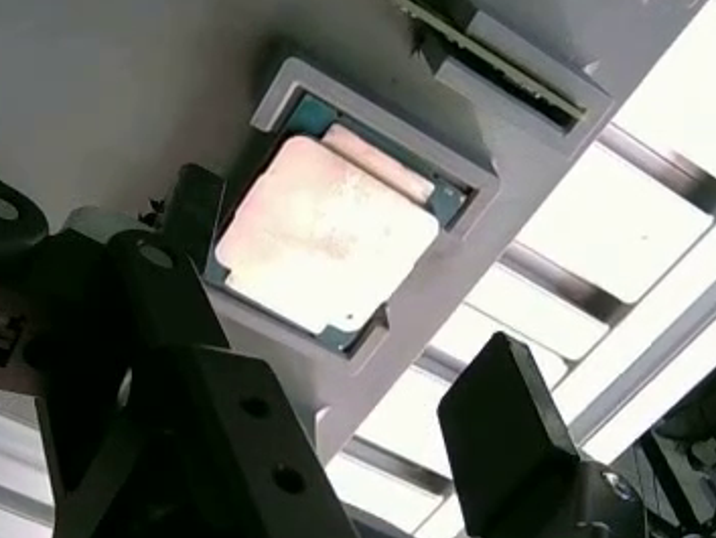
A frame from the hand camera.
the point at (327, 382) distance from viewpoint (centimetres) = 23.1
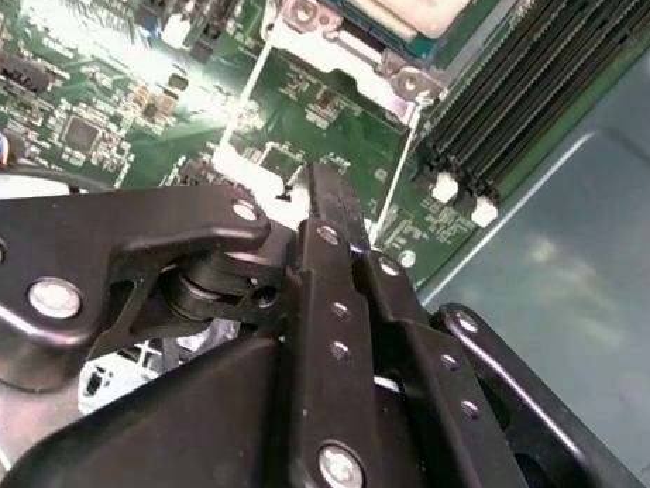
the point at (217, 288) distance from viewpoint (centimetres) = 10.9
